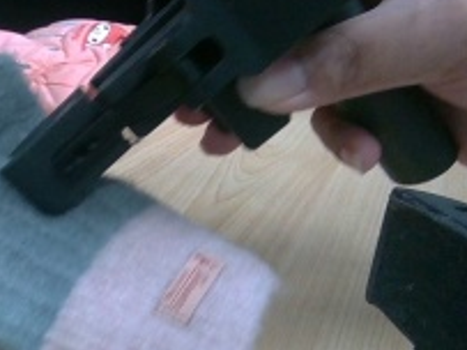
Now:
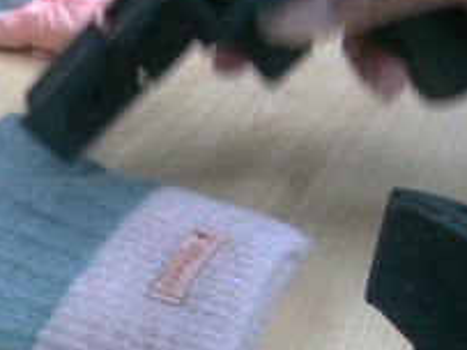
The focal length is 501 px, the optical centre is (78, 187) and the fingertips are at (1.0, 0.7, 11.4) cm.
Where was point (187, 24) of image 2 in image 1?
[172, 82]
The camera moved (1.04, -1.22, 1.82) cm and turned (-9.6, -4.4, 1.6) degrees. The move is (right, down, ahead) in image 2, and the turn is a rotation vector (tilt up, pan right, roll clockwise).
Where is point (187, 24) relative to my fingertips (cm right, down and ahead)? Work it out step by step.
Match in image 1: (172, 82)
Lens distortion: too large to triangulate
Depth by eye ~ 13.0 cm
Right of the camera = (x - centre x) * depth / focal length = (187 - 78) * 13.0 / 501 = 2.8 cm
Down from the camera = (y - centre y) * depth / focal length = (24 - 187) * 13.0 / 501 = -4.2 cm
From the fingertips = (right, down, depth) - fingertips = (2.8, -4.2, 13.0) - (1.0, 0.7, 11.4) = (1.8, -4.9, 1.6) cm
Between the fingers? no
